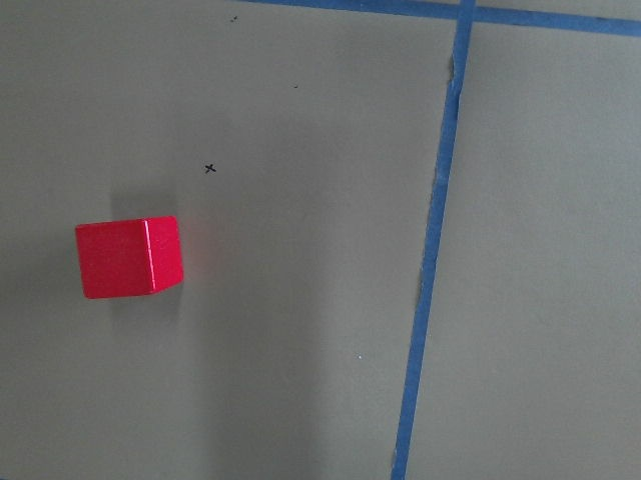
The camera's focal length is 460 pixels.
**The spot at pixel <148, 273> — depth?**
11.6 in

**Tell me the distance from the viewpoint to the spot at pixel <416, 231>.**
12.9 in

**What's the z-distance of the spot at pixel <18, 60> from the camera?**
13.5 in

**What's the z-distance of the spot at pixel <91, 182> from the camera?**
13.6 in

